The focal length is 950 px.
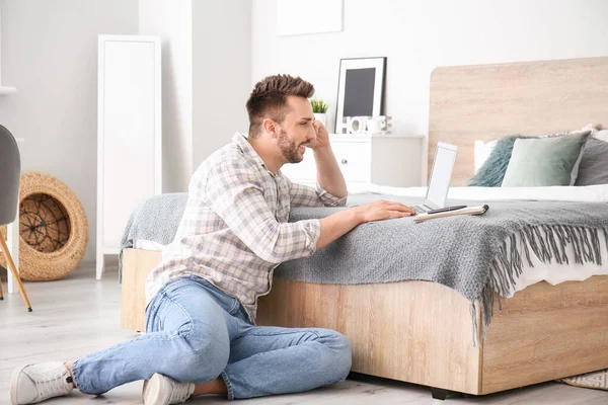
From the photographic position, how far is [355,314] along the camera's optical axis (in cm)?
276

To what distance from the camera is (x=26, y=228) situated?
5.39m

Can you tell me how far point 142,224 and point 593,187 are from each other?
163 cm

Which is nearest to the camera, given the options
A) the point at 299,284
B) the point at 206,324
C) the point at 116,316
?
the point at 206,324

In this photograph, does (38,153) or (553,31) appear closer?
(553,31)

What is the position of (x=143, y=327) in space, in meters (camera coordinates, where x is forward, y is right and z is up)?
(3.47, -0.59, -0.46)

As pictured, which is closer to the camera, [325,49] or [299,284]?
[299,284]

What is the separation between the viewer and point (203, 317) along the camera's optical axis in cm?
245

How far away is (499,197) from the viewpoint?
3.58 meters

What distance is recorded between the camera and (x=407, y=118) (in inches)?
206

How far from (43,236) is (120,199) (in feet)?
1.58

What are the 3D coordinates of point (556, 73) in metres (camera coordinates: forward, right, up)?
(4.56, 1.22, 0.62)

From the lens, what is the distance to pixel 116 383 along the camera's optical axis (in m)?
2.46

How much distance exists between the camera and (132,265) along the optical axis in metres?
3.50

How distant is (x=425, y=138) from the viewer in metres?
5.14

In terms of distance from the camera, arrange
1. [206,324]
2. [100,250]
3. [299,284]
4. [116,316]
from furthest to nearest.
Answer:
[100,250] > [116,316] > [299,284] > [206,324]

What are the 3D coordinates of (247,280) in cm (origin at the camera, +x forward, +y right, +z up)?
(271, -16, -22)

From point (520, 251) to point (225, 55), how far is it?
3.57 m

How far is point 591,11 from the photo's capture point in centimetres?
448

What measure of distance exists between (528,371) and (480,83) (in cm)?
248

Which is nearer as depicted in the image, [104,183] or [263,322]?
[263,322]

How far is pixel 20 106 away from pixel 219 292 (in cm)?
328

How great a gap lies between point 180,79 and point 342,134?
1.14 m
